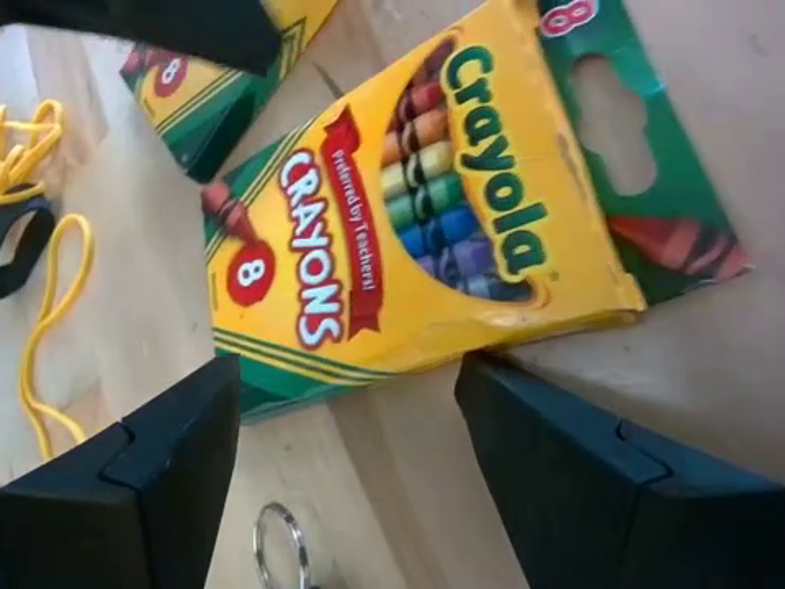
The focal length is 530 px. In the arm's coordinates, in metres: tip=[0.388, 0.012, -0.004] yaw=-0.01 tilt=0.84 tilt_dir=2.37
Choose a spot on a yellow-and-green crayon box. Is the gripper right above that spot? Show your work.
Yellow-and-green crayon box: at (411, 246)
Where the gripper would land: (367, 382)
Gap right in the picture ≈ 0.014 m
Gap up in the picture ≈ 0.026 m
Picture right, in the arm's axes = (cos(yaw), sin(yaw)) = (cos(-0.01), sin(-0.01)) = (1.000, -0.010)
Picture up, in the arm's axes = (-sin(yaw), cos(yaw)) = (0.010, 1.000)
Move = gap right × picture right + gap up × picture up = 0.014 × (1.000, -0.010) + 0.026 × (0.010, 1.000) = (0.014, 0.026) m
Goal = tip + move = (0.388, 0.012) + (0.014, 0.026) = (0.402, 0.038) m
Length of the move = √(0.014² + 0.026²) = 0.030 m
Lined up (within 0.02 m)? 0.030 ≥ 0.02, so no
